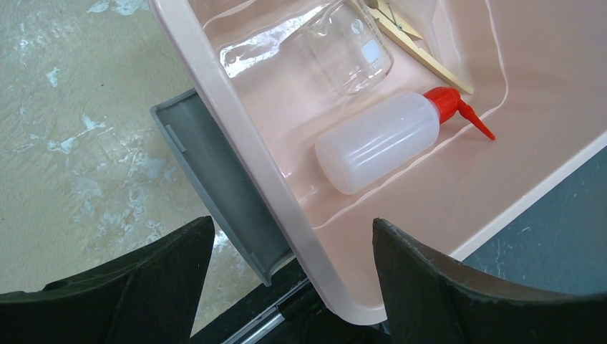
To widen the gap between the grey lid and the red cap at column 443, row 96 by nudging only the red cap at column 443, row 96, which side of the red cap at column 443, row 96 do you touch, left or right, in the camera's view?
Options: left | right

left

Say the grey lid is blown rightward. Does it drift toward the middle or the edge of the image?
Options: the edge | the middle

the middle

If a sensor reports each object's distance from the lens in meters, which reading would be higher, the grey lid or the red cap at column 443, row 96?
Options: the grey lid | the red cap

the red cap

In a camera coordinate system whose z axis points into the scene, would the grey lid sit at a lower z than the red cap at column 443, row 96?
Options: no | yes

yes

